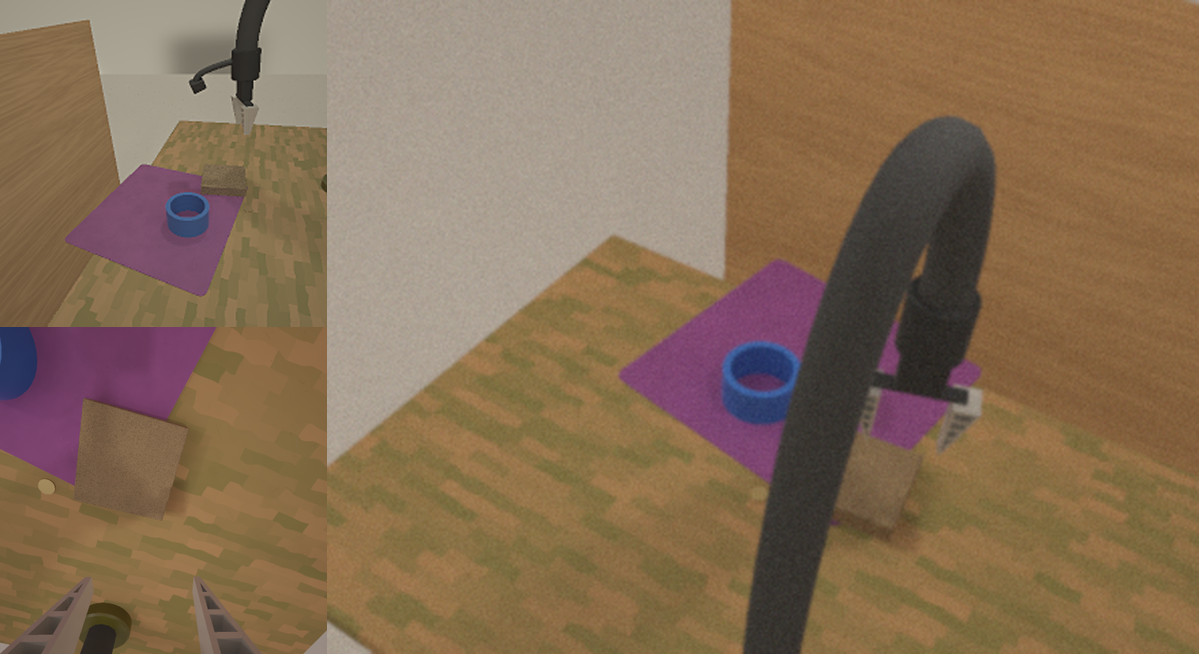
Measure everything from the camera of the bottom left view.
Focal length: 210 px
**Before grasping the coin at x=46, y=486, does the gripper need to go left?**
Yep.

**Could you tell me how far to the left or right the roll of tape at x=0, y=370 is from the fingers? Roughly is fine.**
Left by 12 cm.

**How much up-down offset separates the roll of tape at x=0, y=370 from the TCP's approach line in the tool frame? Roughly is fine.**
Up by 14 cm.

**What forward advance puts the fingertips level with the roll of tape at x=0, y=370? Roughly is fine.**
Roughly 10 cm.

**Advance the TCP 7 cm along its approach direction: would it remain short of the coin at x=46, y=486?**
Yep.

